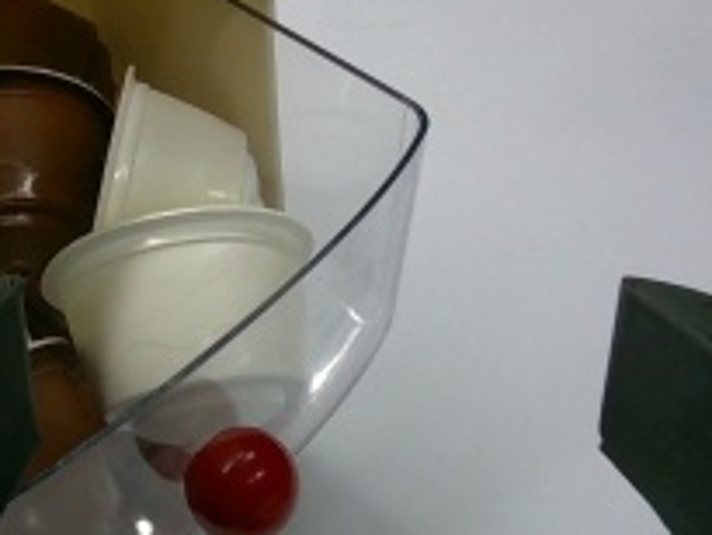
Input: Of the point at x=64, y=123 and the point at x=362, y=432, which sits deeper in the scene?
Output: The point at x=362, y=432
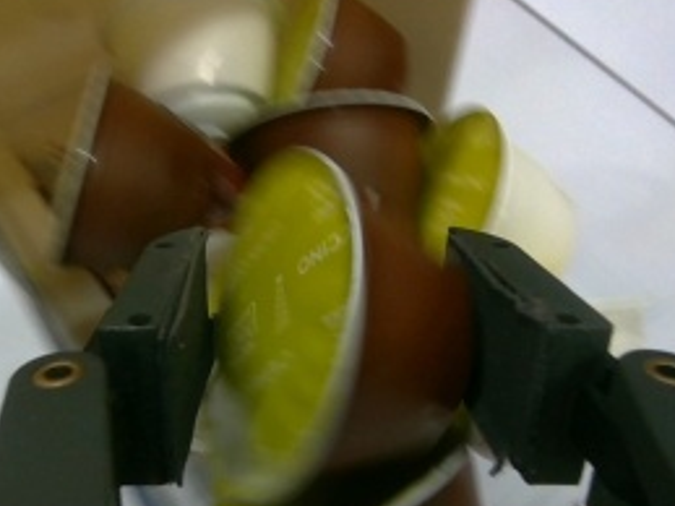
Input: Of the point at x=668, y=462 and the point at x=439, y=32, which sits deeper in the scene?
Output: The point at x=439, y=32
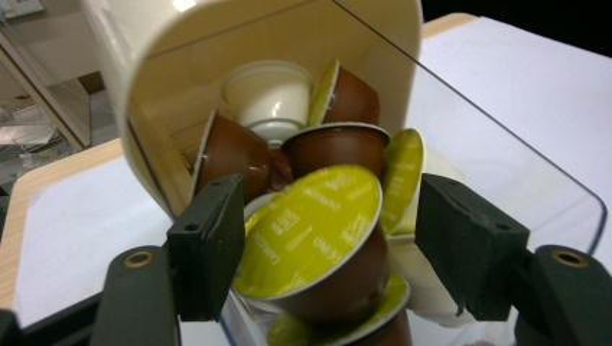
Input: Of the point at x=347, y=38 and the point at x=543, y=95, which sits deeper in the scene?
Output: The point at x=543, y=95
